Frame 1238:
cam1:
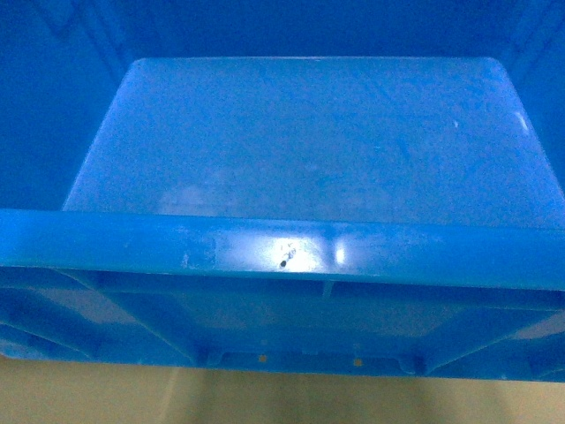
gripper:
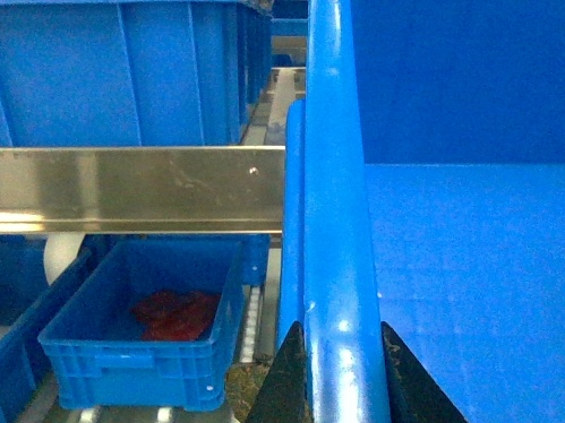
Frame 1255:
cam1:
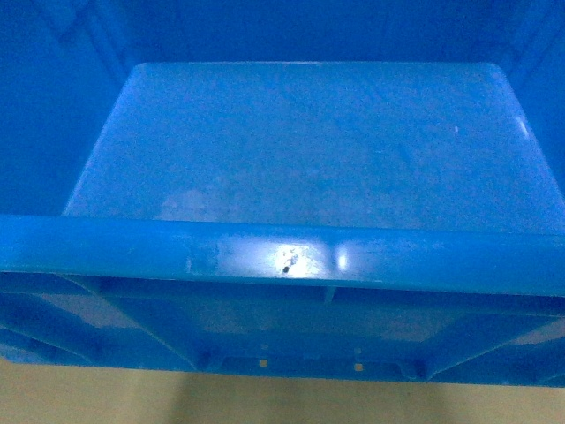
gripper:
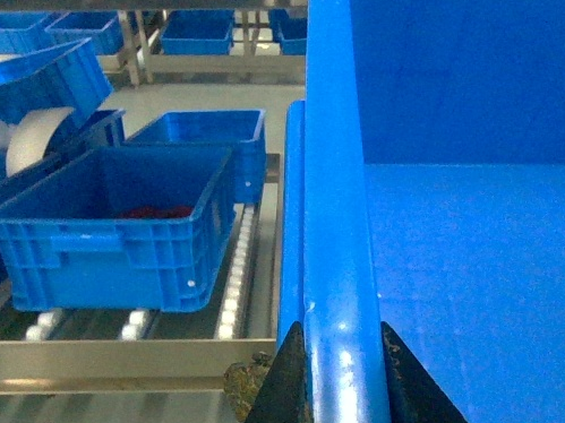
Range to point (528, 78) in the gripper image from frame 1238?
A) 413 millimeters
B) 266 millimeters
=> B)
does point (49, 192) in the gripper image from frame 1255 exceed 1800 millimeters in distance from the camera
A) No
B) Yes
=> A)
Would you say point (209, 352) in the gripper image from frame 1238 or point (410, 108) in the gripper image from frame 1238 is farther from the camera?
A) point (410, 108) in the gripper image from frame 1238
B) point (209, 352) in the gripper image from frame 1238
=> B)
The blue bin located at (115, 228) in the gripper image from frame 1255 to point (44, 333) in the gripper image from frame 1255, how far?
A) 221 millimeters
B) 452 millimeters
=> A)
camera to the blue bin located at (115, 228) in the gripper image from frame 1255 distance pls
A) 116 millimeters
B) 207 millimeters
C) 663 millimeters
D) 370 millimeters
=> C)
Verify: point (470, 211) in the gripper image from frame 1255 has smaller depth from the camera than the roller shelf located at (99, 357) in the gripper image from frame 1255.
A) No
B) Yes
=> B)
